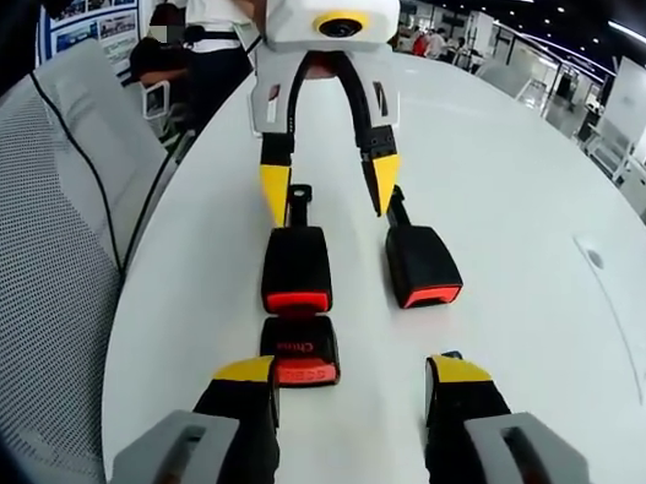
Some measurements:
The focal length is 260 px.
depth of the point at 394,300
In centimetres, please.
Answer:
Approximately 20.7 centimetres
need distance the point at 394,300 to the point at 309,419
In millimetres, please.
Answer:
Approximately 117 millimetres
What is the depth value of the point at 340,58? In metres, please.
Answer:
Approximately 0.154 metres
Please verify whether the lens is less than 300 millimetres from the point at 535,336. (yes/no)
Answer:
Yes
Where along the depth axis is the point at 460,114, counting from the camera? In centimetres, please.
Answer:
Approximately 54.3 centimetres
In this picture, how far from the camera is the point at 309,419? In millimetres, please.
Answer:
Approximately 143 millimetres
